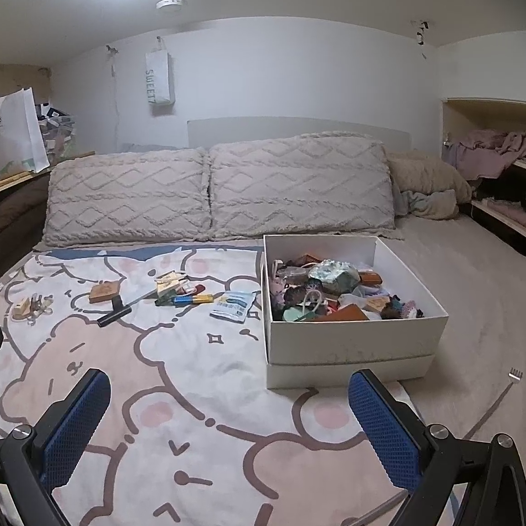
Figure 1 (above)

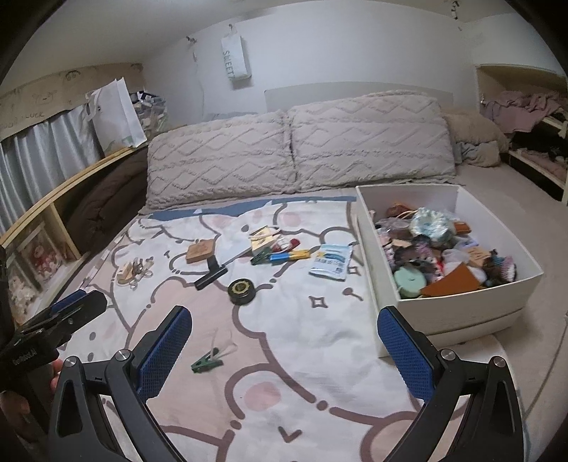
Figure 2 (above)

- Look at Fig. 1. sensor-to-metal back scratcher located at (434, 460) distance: 5.1 centimeters
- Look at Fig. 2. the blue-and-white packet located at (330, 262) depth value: 40.6 centimeters
